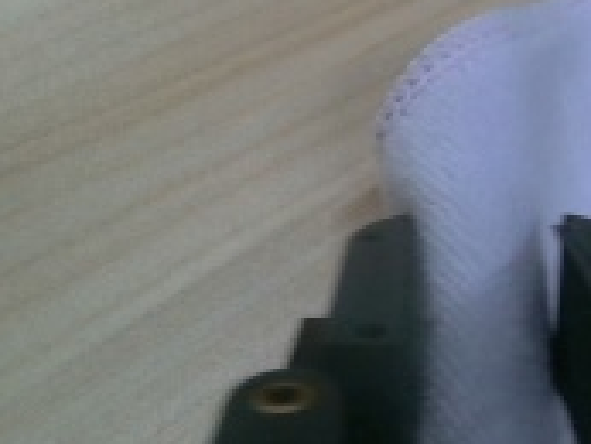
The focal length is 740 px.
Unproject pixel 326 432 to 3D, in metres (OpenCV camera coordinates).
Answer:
(0.003, 0.018, 0.065)

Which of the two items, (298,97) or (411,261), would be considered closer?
(411,261)

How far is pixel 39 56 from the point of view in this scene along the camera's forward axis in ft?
0.427

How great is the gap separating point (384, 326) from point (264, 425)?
1.7 centimetres

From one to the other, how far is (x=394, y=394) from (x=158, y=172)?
6.3 cm

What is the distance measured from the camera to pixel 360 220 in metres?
0.116

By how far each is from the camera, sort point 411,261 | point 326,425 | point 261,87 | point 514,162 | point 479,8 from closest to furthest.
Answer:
point 326,425 < point 411,261 < point 514,162 < point 261,87 < point 479,8

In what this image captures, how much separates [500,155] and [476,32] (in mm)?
31

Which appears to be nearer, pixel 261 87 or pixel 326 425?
pixel 326 425

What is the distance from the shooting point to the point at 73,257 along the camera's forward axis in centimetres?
11.3

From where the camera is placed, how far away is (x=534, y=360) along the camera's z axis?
9.0 cm

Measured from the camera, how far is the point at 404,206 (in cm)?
10.3

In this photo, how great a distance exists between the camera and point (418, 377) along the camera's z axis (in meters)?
0.081

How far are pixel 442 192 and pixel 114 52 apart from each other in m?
0.065

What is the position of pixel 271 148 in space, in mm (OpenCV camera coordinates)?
(-3, -12, 128)

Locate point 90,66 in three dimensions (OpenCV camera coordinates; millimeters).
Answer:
(-33, -26, 131)

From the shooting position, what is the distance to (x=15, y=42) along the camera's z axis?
13.1 centimetres

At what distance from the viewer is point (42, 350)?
0.346ft

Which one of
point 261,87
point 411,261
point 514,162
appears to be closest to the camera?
point 411,261

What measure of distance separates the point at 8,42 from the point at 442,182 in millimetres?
77

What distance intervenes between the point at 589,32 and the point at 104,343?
11.5cm

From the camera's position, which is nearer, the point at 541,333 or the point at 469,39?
the point at 541,333

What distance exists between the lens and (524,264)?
96mm
